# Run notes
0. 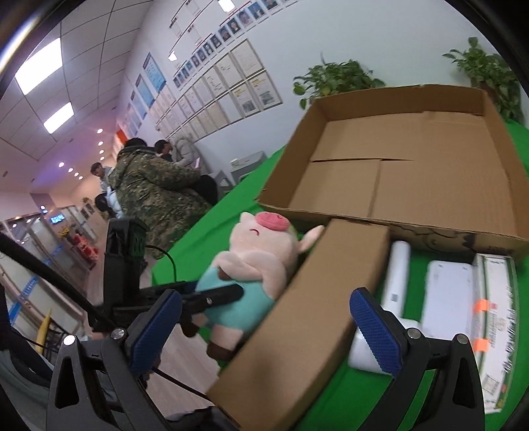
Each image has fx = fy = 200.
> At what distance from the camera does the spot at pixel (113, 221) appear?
It's roughly 18.6 cm from the lens.
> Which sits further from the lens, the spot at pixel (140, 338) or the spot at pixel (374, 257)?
The spot at pixel (374, 257) is further away.
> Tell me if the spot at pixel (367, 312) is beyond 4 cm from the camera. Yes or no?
yes
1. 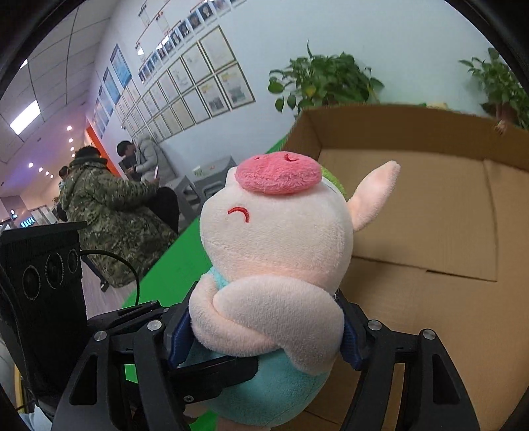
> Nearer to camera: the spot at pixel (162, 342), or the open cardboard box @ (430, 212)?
The spot at pixel (162, 342) is in front.
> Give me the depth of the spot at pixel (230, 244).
Close to 8.7 cm.
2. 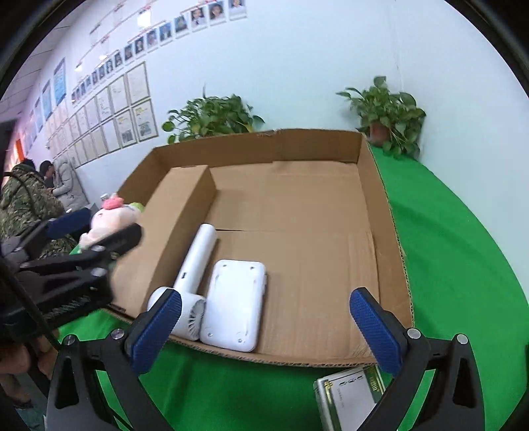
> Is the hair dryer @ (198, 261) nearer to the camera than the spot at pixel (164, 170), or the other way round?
the hair dryer @ (198, 261)
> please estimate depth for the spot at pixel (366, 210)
I'd say 27.3 cm.
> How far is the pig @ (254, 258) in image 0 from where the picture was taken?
It's about 24.0 cm away.
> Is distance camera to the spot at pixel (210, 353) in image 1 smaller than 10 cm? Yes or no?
yes
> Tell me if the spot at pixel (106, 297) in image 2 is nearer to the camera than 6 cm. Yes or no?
no
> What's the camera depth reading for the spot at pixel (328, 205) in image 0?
34.5 cm from the camera.
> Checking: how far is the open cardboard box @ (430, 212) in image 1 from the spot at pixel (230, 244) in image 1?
The distance is about 22.7 cm.
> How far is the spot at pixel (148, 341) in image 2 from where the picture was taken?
That's 6.5 cm.
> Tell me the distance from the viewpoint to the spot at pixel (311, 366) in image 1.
Approximately 7.1 cm.
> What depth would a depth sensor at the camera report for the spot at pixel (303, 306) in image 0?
21.3 cm or so.
